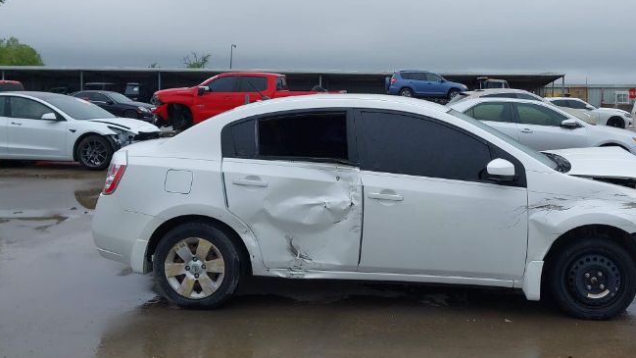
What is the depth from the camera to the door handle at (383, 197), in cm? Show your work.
Opposite edges: (367, 195), (403, 198)
Real size across the line of sight ≈ 26.8 cm
Size in pixels = √((403 - 367)² + (198 - 195)²) = 36 px
Focal length ≈ 580 px
Depth = focal length · real size / size in pixels = 580 · 26.8 / 36 = 431.8 cm
